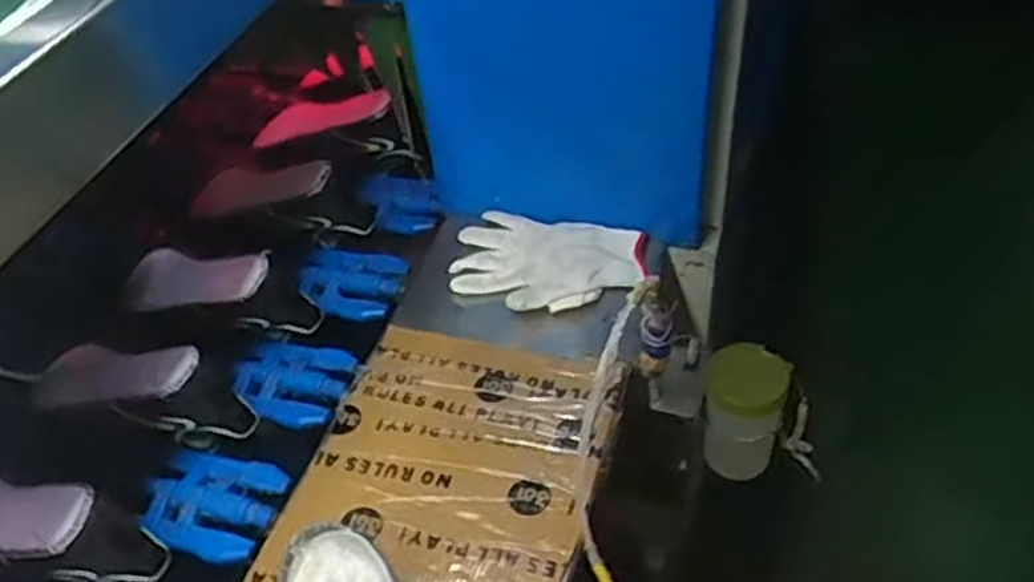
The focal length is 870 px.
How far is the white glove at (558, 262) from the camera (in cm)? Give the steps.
Edges: (460, 257), (642, 280)
Physical size ≈ 18.2 cm
Size in the image = sqrt((642 - 460)^2 + (280 - 257)^2) = 183 px
Depth = focal length * physical size / size in the image = 870 * 18.2 / 183 = 86.5 cm
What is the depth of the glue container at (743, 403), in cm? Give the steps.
Edges: (757, 343), (720, 477)
Physical size ≈ 13.5 cm
Size in the image = sqrt((757 - 720)^2 + (477 - 343)^2) = 139 px
Depth = focal length * physical size / size in the image = 870 * 13.5 / 139 = 84.5 cm
